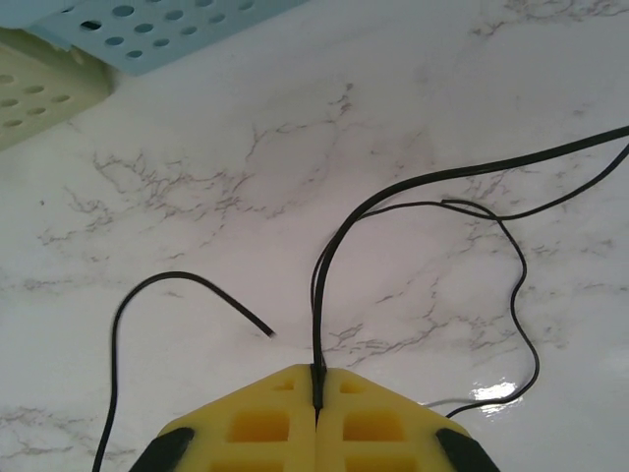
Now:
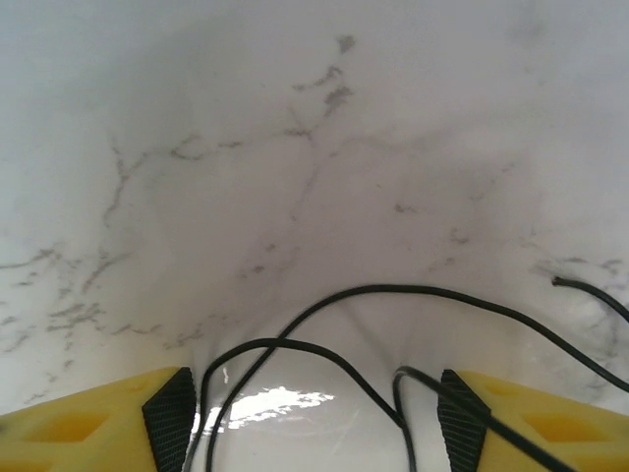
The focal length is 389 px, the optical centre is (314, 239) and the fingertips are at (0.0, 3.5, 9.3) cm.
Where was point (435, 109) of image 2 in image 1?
[386, 111]
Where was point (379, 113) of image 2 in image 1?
[363, 113]
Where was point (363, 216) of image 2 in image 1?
[357, 156]
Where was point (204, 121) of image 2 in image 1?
[291, 117]
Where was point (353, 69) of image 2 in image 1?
[352, 96]
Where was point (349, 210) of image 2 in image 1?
[351, 153]
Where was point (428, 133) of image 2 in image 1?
[384, 120]
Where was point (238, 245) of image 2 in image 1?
[302, 169]
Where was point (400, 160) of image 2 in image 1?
[372, 132]
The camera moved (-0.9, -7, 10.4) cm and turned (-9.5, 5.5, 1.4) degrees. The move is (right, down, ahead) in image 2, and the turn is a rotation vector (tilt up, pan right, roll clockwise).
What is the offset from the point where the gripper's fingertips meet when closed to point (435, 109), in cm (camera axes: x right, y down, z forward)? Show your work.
In image 1: (386, 111)
Lens distortion: small
Corrected for the turn = (386, 111) rotated by (9.5, -5.5, -1.4) degrees = (348, 36)
Shift in x = 348 − 435 = -87 px
Pixels from centre = 348 − 314 = 34 px
Depth = (focal length × move right − pixels from centre × move ahead) ÷ shift = (389 × (-0.9) − 34 × 10.4) ÷ (-87) = (-350.1 − 353.6) ÷ (-87) = -703.7 ÷ (-87) = 8.1 cm
Right of the camera = (x − centre x) × depth ÷ focal length = (435 − 314) × 8.1 ÷ 389 = 2.5 cm
Down from the camera = (y − centre y) × depth ÷ focal length = (109 − 239) × 8.1 ÷ 389 = -2.7 cm
Offset = (right, down, depth) − fingertips = (2.5, -2.7, 8.1) − (0.0, 3.5, 9.3) = (2.5, -6.2, -1.2) cm
Between the fingers? no
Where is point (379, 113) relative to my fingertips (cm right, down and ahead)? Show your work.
In image 1: (363, 113)
Lens distortion: small
Corrected for the turn = (363, 113) rotated by (9.5, -5.5, -1.4) degrees = (323, 37)
Shift in y = 37 − 113 = -76 px
Pixels from centre = 37 − 239 = -202 px
Depth = (focal length × move down − pixels from centre × move ahead) ÷ shift = (389 × (-7) − (-202) × 10.4) ÷ (-76) = (-2723 − (-2100.8)) ÷ (-76) = -622.2 ÷ (-76) = 8.2 cm
Right of the camera = (x − centre x) × depth ÷ focal length = (379 − 314) × 8.2 ÷ 389 = 1.4 cm
Down from the camera = (y − centre y) × depth ÷ focal length = (113 − 239) × 8.2 ÷ 389 = -2.7 cm
Offset = (right, down, depth) − fingertips = (1.4, -2.7, 8.2) − (0.0, 3.5, 9.3) = (1.4, -6.2, -1.1) cm
Between the fingers? no
